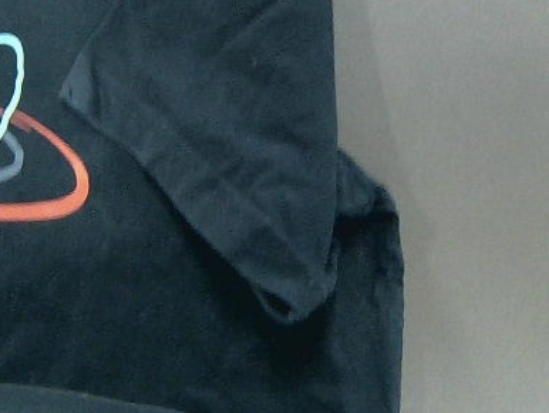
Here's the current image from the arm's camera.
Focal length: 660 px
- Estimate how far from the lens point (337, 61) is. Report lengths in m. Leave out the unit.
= 0.312
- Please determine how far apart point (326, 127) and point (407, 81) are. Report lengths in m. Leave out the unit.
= 0.044
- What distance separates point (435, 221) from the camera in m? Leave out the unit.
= 0.305
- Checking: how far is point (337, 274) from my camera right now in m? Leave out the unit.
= 0.306
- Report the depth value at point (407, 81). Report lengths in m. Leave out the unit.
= 0.305
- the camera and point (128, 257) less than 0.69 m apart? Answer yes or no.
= yes
